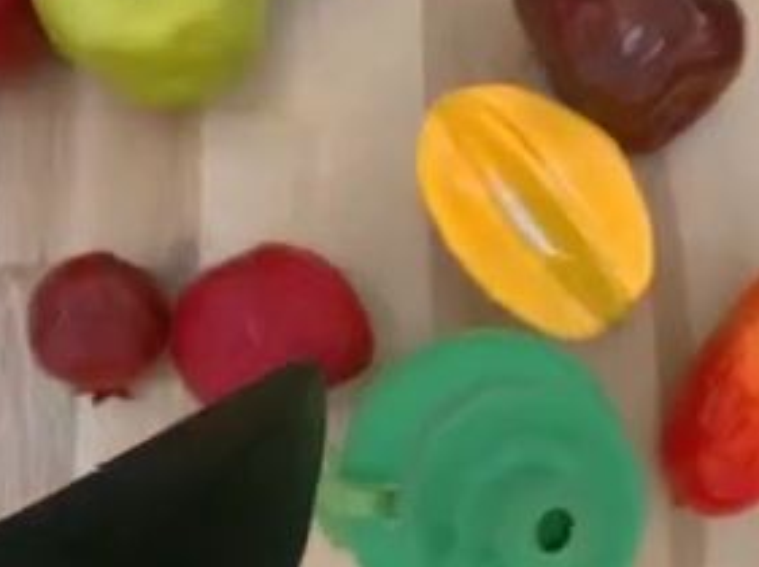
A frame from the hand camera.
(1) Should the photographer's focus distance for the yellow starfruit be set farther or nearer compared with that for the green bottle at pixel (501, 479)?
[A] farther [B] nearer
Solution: A
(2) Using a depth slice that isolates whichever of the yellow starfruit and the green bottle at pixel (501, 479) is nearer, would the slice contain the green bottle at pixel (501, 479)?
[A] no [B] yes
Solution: B
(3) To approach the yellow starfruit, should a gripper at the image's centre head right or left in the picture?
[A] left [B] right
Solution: B
